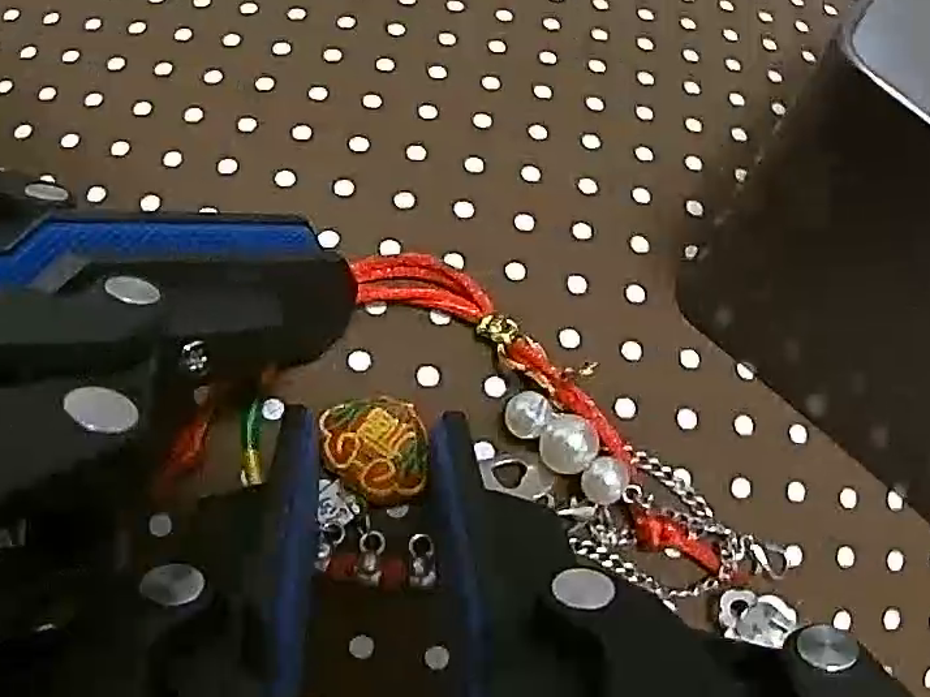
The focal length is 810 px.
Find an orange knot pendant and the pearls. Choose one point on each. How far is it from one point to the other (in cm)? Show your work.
Orange knot pendant: at (374, 447), depth ≈ 12.0 cm
Pearls: at (556, 438), depth ≈ 12.6 cm
Difference in the image plane ≈ 3.0 cm
Depth difference = 12.6 − 12.0 = 0.6 cm
Distance = √(difference in the image plane² + depth difference²) = √(3.0² + 0.6²) = 3.1 cm
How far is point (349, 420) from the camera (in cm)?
12.5
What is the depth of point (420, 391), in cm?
13.6
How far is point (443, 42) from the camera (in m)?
0.183
